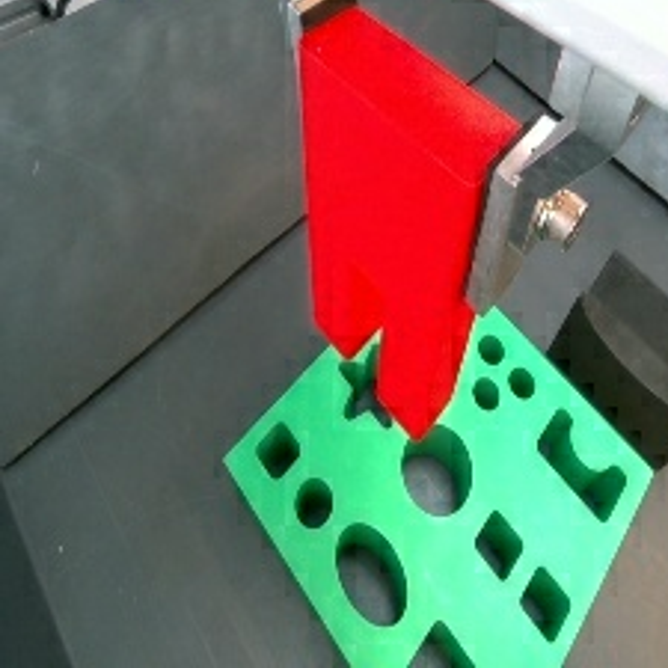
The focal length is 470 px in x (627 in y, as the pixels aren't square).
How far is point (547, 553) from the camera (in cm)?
32.4
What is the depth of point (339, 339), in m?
0.20
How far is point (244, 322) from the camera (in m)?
0.45
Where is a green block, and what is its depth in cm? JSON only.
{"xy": [544, 494], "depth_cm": 34.1}
